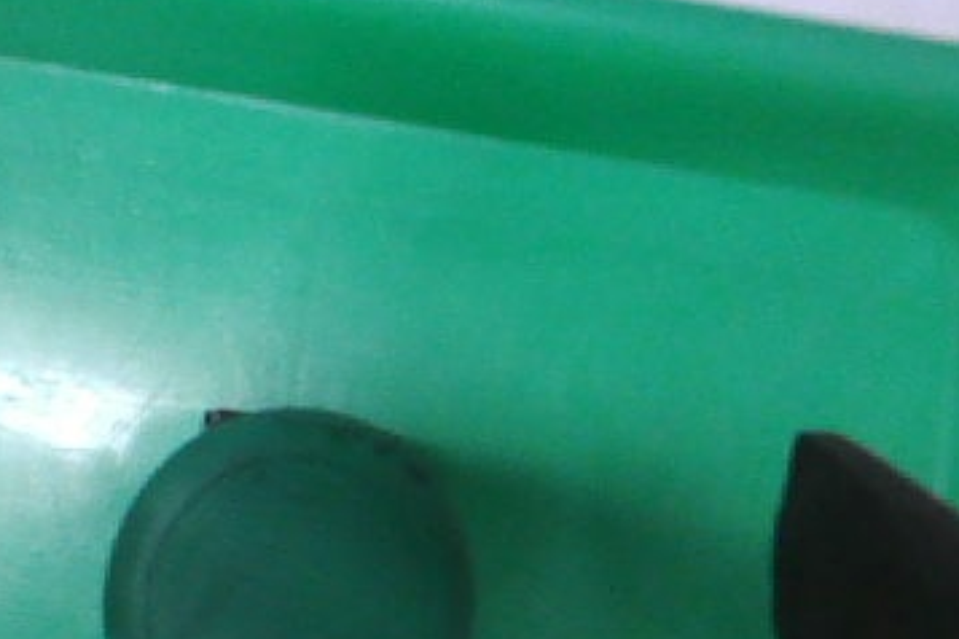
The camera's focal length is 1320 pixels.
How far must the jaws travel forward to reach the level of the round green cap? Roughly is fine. To be level with the round green cap, the gripper must still advance 2 centimeters.
